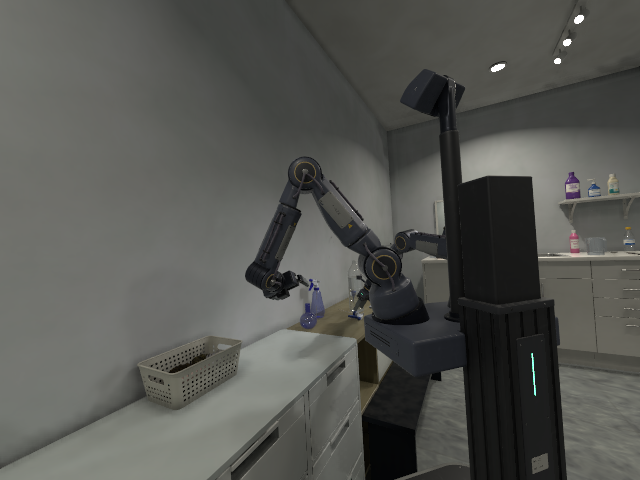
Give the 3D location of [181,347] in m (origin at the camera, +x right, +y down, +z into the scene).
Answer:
(-0.453, 0.352, 0.874)

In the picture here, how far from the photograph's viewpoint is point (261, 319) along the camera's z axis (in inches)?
48.31

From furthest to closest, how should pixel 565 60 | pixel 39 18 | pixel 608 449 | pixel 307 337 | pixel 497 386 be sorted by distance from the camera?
pixel 565 60
pixel 608 449
pixel 307 337
pixel 39 18
pixel 497 386

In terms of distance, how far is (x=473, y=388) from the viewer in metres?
0.632

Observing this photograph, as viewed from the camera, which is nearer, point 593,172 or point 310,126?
point 310,126

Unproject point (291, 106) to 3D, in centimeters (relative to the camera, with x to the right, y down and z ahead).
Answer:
(-16.5, -77.3, 154.8)

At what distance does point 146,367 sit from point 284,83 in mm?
1473

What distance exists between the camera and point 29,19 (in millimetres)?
614

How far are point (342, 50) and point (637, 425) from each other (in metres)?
2.984

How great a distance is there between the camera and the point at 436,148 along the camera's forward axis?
3.195m

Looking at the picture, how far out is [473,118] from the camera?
3006mm

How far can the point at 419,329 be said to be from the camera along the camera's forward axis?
69.0cm

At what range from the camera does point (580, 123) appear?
2.574 meters

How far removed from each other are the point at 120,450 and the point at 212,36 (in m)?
1.361

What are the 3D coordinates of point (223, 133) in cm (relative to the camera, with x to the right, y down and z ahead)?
(-39.5, -43.6, 109.5)

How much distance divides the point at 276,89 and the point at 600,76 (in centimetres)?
313.9

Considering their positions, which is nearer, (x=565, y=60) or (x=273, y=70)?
(x=273, y=70)

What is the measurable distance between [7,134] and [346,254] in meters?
1.808

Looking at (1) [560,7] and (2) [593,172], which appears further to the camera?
(2) [593,172]

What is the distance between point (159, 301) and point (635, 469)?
2.187 metres

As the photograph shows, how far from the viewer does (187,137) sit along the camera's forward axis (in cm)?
95.0

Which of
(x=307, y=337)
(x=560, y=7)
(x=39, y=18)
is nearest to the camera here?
(x=39, y=18)

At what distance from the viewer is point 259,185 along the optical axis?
4.160ft
